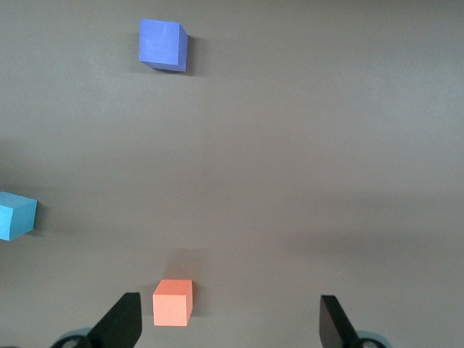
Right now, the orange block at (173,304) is 43.0 centimetres from the gripper tips.
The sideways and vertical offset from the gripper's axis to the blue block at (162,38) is 12.1 centimetres to the left and 25.0 centimetres up.
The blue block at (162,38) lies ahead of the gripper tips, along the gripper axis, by 31.9 centimetres.
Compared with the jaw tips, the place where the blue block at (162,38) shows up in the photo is higher.
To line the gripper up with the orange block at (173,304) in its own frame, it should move 12.9 centimetres to the left and 19.0 centimetres down.
